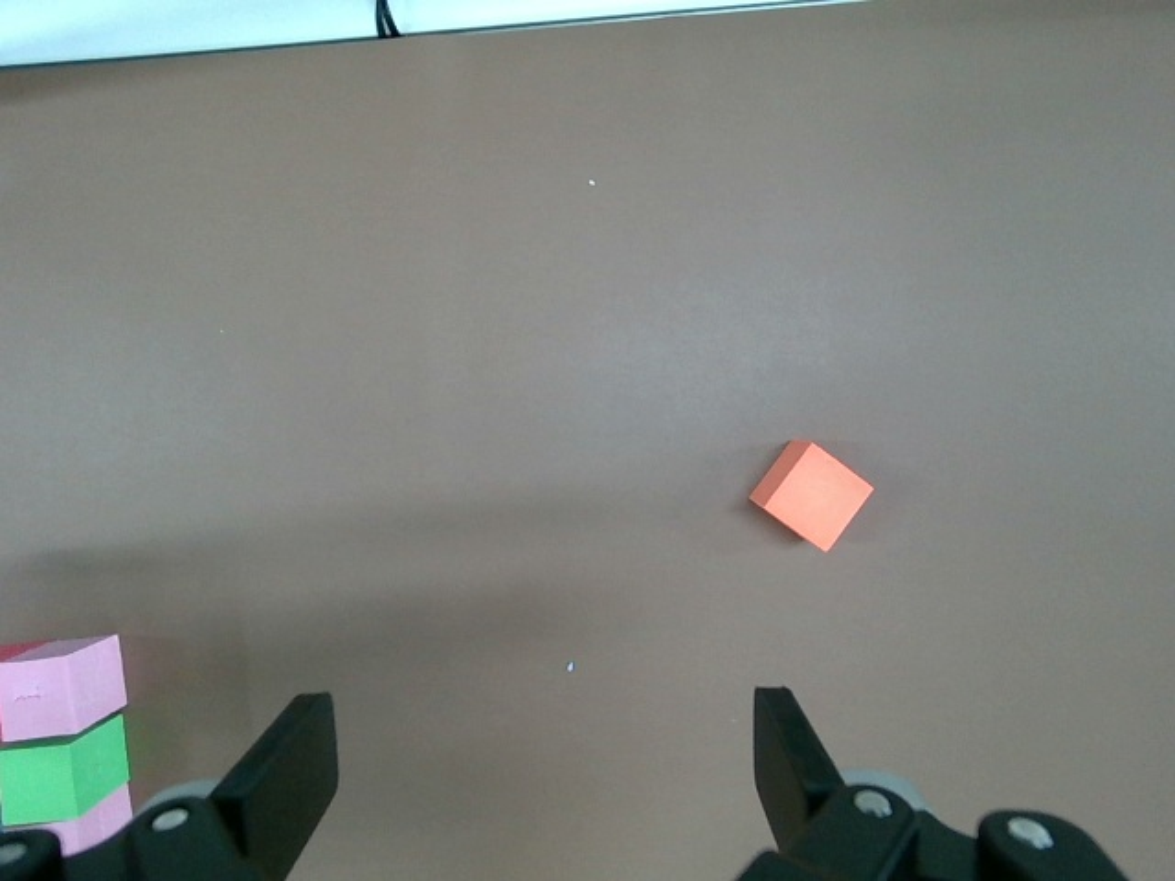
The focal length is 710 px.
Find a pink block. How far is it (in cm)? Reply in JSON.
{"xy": [59, 687], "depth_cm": 55.3}
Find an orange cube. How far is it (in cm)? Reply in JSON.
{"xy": [810, 490], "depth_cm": 53.5}
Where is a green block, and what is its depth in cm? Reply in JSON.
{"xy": [55, 779], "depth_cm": 54.8}
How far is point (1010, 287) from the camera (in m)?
0.583
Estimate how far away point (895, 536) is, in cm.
59.3
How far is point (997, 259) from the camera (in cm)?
58.2
